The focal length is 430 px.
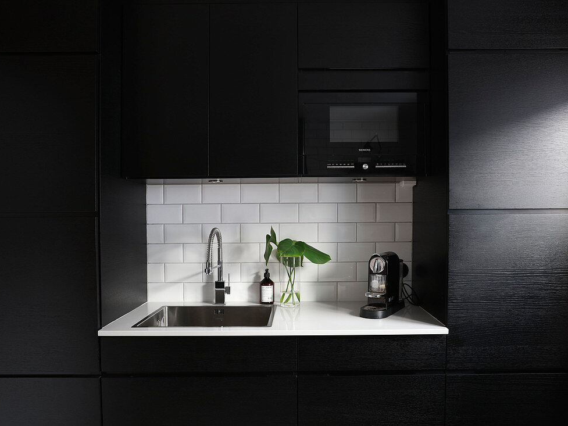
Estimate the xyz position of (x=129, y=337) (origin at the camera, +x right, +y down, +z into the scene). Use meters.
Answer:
(-0.61, 0.49, 1.66)

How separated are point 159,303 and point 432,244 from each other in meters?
1.38

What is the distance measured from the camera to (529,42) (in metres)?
1.75

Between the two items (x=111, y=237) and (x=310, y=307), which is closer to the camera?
(x=111, y=237)

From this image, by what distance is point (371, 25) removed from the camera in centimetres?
188

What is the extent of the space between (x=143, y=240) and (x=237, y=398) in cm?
94

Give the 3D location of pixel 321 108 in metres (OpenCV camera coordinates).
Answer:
(0.17, -0.46, 1.89)

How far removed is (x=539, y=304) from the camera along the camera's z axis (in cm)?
173

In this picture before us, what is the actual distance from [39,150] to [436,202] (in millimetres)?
1647

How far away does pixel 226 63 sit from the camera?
1866 mm

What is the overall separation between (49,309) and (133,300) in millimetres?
404

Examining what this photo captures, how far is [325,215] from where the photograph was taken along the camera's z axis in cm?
224

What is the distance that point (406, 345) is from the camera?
1.70 m

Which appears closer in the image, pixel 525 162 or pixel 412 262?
pixel 525 162

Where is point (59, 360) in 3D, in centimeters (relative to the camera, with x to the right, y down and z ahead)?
(-89, 58, 167)

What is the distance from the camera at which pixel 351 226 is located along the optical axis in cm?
225

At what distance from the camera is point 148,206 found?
7.32 ft

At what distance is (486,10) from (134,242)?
184 centimetres

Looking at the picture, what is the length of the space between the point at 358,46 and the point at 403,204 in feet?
2.74

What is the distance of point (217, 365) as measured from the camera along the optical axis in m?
1.68

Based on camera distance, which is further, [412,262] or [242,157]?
[412,262]
